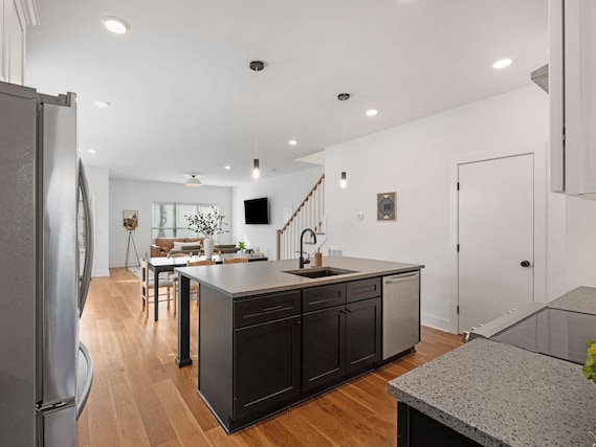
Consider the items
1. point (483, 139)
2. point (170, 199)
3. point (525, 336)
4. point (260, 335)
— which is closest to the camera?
point (525, 336)

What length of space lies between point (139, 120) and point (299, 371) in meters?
3.57

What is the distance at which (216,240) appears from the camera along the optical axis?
10.7 meters

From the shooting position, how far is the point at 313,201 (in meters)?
6.46

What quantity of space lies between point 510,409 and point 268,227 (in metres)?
8.53

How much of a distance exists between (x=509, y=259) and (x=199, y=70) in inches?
138

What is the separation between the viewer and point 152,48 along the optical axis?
231 cm

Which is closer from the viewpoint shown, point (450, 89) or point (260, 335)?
point (260, 335)

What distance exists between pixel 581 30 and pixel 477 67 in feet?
8.27

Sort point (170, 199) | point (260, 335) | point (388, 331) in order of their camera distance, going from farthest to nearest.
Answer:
point (170, 199), point (388, 331), point (260, 335)

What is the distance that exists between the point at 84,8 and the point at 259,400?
2.69 meters

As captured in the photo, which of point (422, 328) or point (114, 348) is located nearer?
point (114, 348)

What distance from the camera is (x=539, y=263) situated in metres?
3.08

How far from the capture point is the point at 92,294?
5.49 m

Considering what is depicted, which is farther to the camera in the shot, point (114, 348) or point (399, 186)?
point (399, 186)

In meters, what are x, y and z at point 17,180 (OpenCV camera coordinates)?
(-0.90, -0.14, 0.96)

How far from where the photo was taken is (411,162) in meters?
4.13

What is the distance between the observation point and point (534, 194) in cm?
311

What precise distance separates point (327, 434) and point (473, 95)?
341 centimetres

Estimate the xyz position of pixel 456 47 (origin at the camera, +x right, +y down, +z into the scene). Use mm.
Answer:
(1191, -1331, 2414)

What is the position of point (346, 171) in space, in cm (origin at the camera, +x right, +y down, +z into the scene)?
(76, -84, 502)

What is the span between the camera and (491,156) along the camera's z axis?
3.39 m

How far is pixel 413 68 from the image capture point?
8.96 ft
